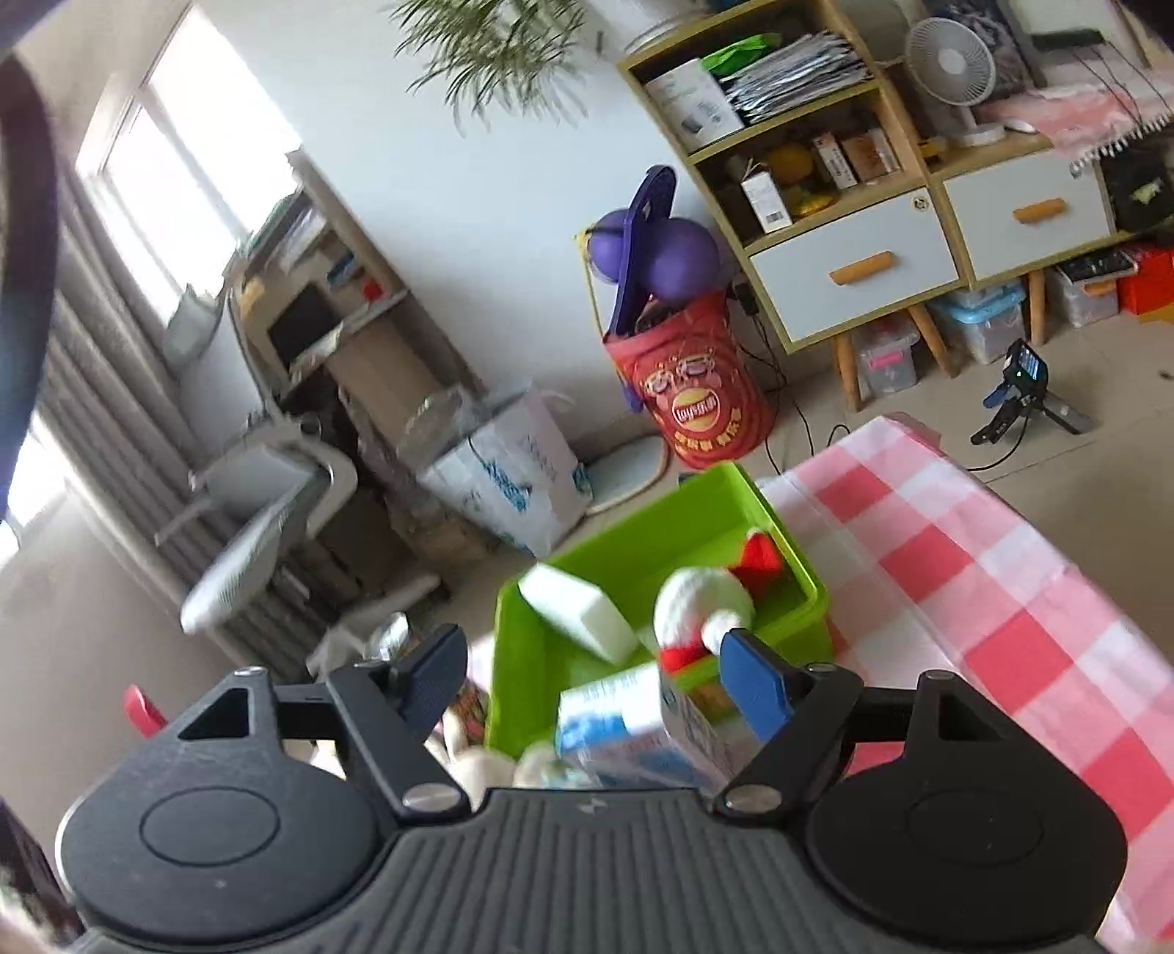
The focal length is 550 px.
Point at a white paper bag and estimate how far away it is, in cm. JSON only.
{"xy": [515, 478], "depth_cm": 124.1}
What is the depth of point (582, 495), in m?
1.343
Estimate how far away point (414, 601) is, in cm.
139.9
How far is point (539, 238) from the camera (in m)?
1.146
